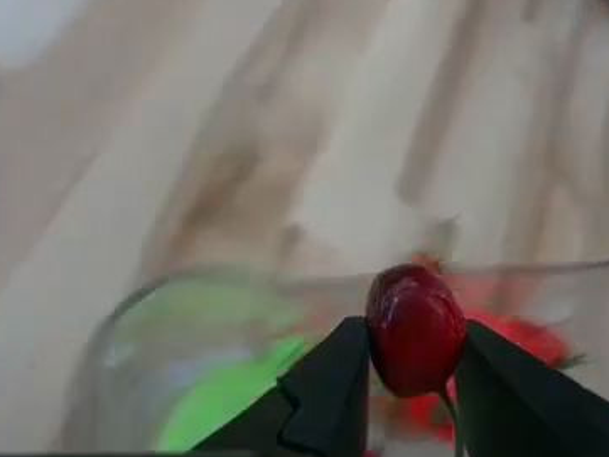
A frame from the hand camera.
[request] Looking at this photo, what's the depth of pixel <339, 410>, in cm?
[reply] I'd estimate 6.7cm.
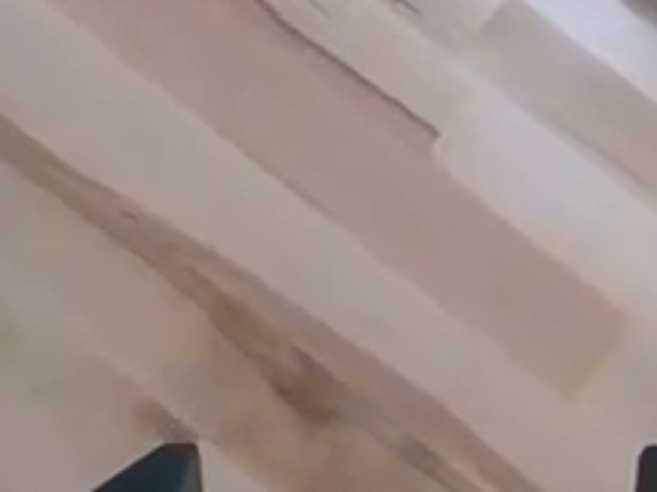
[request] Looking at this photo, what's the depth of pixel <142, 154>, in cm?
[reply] I'd estimate 34.9cm.
